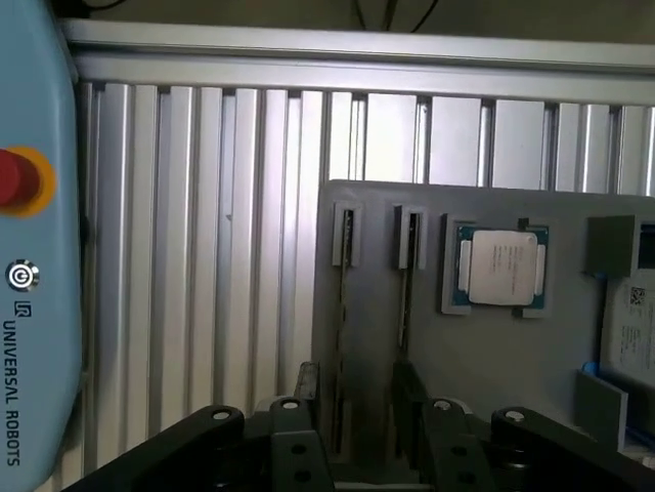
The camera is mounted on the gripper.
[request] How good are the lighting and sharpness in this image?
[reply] The lighting is uneven, with bright glare on the metal, and the picture is a little soft.
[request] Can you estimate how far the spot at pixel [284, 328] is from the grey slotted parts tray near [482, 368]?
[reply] 12.3 cm
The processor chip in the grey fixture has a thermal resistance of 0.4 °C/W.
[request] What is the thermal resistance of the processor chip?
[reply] Its thermal resistance is 0.4 °C/W.
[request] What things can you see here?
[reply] I can see a black gripper, a grey fixture, a processor chip, thin upright boards, a silver boxy part with a label, a ridged metal table and a blue pendant with a red button.
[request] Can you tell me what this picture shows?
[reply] A robot gripper is reaching over a grey fixture holding computer parts on a ridged metal table, with a blue Universal Robots control pendant at the left.
